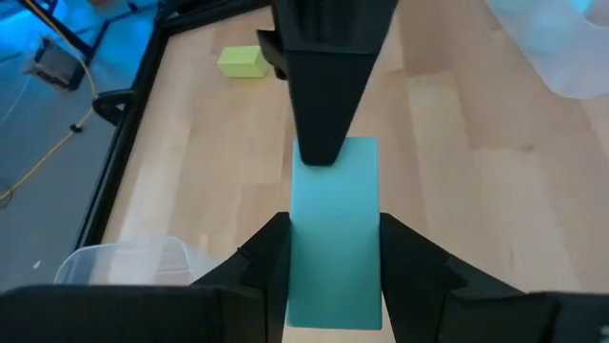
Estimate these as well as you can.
**Question:** Which is further into the scene, the spot at pixel x=547, y=233 or the block at x=332, y=219? Reply in plain English.
**Answer:** The spot at pixel x=547, y=233 is the more distant one.

**Question:** The spot at pixel x=69, y=151 further away than the spot at pixel x=345, y=115? Yes or no?
**Answer:** Yes.

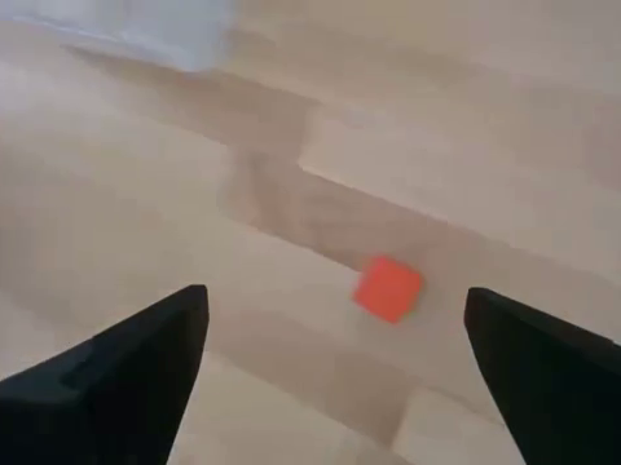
**Question:** Which is further into the scene, the spot at pixel x=45, y=256 or the red block at x=387, y=287? Reply in plain English.
**Answer:** The spot at pixel x=45, y=256 is the more distant one.

**Question:** The spot at pixel x=45, y=30 further away than the spot at pixel x=588, y=389? Yes or no?
**Answer:** Yes.

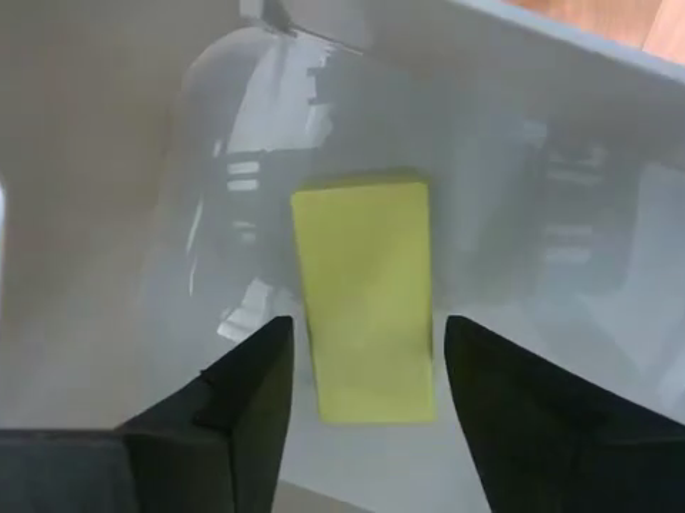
**Question:** Which is further into the scene, the yellow-green block at x=364, y=298 or the spot at pixel x=307, y=472? Reply in plain English.
**Answer:** The spot at pixel x=307, y=472 is the more distant one.

**Question:** The spot at pixel x=373, y=67 further away than the spot at pixel x=298, y=328? Yes or no?
**Answer:** No.

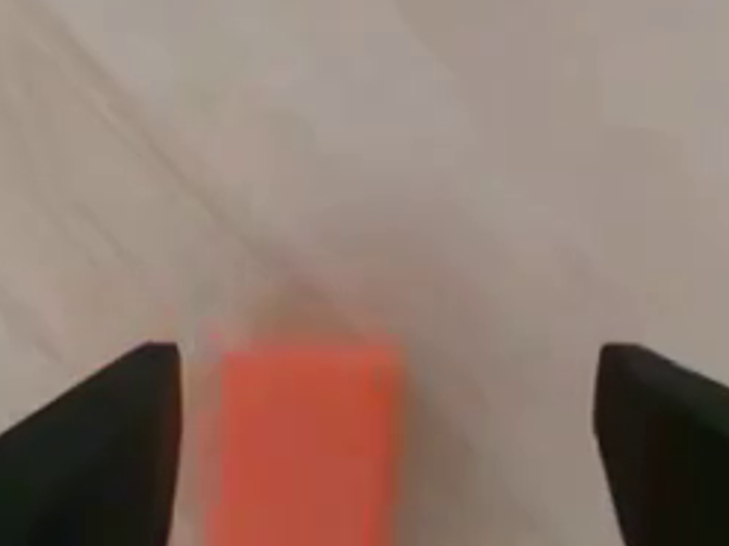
**Question:** Which is further into the scene, the orange-red block at x=293, y=538 or the spot at pixel x=98, y=187? Reply in plain English.
**Answer:** The spot at pixel x=98, y=187 is the more distant one.

**Question:** The spot at pixel x=606, y=455 further away than the spot at pixel x=146, y=131? Yes or no?
**Answer:** No.

